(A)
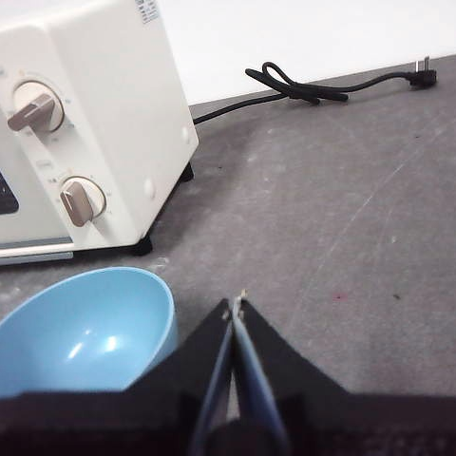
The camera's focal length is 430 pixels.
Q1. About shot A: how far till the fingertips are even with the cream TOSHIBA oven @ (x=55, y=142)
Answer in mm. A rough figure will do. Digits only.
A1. 204

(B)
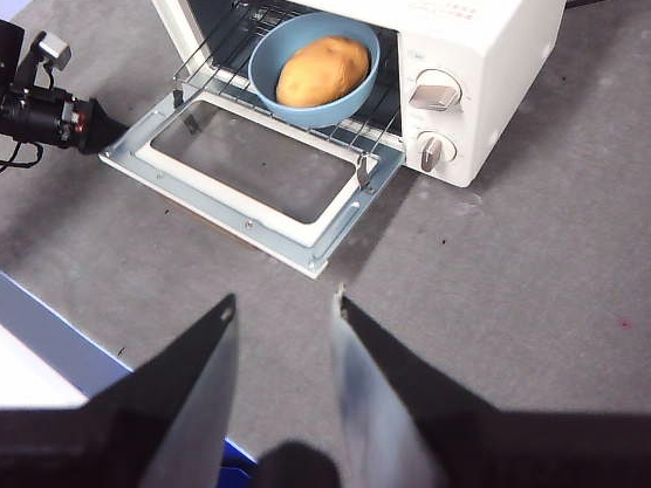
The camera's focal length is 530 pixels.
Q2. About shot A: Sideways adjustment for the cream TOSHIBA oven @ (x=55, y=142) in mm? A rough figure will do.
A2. left: 131

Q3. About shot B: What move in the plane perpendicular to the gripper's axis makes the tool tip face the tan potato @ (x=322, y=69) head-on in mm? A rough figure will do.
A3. right: 33, up: 16

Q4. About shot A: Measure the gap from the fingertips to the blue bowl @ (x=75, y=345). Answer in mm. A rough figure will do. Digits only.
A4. 203

